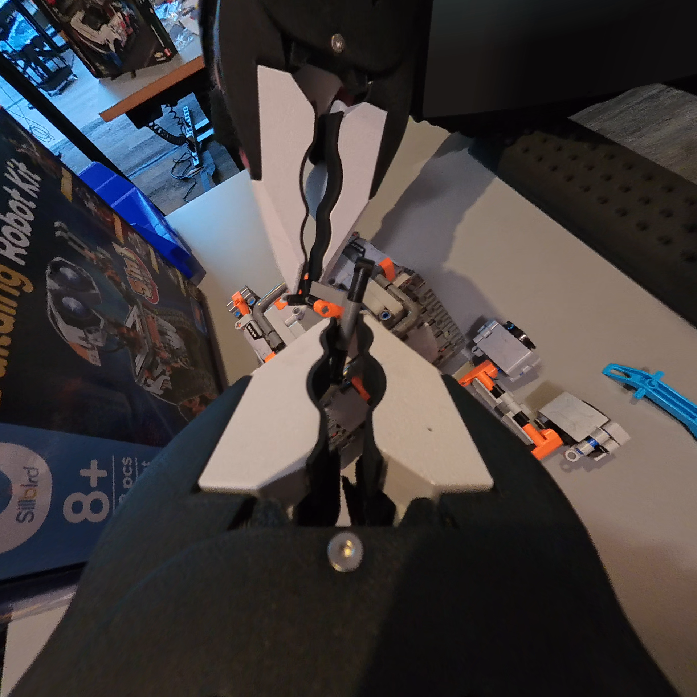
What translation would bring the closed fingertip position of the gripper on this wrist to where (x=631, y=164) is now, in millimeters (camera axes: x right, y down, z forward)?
(278, -165, 136)

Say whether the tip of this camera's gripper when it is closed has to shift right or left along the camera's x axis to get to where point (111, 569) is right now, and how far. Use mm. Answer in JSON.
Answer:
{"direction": "left", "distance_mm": 41}

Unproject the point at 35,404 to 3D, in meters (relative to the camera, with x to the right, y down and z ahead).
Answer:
(-0.149, 0.027, 0.139)

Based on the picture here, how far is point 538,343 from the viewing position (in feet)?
0.863

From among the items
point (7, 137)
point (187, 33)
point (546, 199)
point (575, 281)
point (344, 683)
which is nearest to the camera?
point (344, 683)

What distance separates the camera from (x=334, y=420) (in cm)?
19.9

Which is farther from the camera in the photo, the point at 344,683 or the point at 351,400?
the point at 351,400

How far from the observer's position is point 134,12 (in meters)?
1.013

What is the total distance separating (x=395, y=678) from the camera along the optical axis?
0.037m

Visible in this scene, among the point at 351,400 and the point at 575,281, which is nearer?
the point at 351,400

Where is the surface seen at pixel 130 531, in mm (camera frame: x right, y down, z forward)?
(-41, 35, 56)

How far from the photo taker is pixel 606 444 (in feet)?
0.620

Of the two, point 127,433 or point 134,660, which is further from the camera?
point 127,433

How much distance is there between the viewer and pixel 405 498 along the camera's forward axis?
0.069 meters

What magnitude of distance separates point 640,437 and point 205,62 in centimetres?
37.6

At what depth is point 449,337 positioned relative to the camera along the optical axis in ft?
0.792

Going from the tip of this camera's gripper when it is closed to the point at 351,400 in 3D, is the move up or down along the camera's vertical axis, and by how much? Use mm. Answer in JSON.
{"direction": "down", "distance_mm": 50}

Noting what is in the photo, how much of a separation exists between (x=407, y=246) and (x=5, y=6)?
5737mm

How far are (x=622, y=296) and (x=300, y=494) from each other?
1.077 feet

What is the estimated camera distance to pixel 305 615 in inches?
1.67

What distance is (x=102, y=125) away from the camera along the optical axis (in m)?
2.786

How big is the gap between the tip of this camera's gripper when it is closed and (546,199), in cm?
29.5

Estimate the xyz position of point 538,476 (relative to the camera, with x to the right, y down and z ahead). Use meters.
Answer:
(0.042, 0.028, 0.065)

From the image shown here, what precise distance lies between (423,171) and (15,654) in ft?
2.207

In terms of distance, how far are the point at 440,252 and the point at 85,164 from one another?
3.559 meters

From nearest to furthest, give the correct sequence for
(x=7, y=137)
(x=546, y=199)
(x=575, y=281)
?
(x=7, y=137) < (x=575, y=281) < (x=546, y=199)

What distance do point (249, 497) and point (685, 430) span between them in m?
0.306
